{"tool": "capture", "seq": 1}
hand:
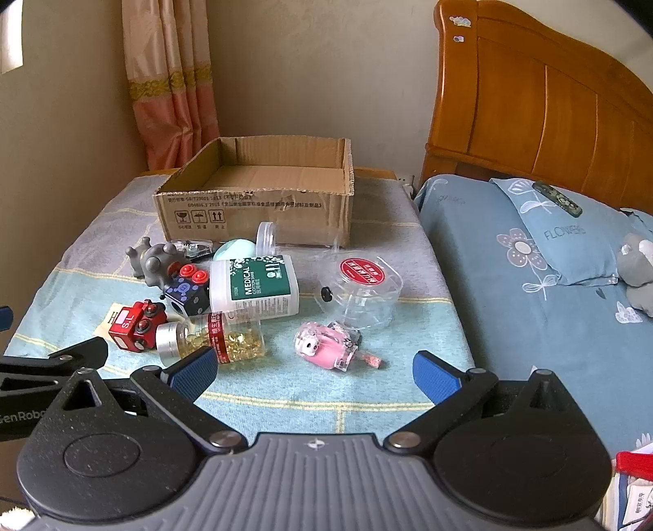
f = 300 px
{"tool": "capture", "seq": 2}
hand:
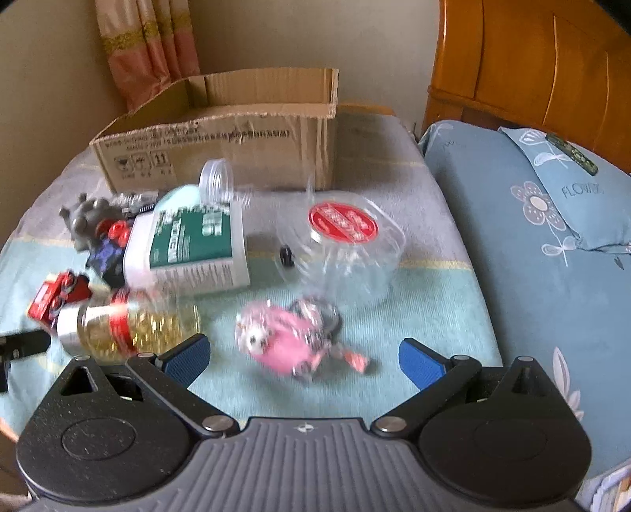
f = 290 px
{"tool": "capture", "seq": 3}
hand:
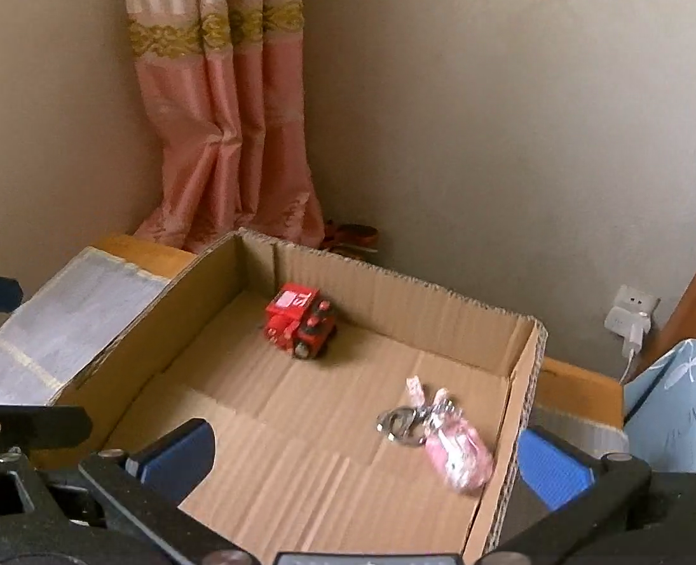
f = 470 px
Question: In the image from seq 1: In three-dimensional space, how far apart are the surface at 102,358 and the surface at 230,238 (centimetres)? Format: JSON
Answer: {"result_cm": 26}

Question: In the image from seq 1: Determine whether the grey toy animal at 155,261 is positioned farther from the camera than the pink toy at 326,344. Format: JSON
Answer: {"result": true}

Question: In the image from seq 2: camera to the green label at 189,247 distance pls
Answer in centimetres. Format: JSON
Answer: {"result_cm": 17}

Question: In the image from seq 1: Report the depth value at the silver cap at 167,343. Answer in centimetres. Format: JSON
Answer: {"result_cm": 23}

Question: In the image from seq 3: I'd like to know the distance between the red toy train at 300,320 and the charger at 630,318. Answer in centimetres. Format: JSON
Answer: {"result_cm": 73}

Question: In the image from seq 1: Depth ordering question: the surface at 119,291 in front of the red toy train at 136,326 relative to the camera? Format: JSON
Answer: {"result": false}

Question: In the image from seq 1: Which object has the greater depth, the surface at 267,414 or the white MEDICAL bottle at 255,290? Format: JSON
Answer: {"result": "white MEDICAL bottle at 255,290"}

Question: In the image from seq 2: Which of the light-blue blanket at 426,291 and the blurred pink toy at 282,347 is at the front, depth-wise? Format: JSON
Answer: {"result": "blurred pink toy"}

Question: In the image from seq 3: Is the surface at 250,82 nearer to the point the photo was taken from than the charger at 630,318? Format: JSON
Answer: {"result": true}

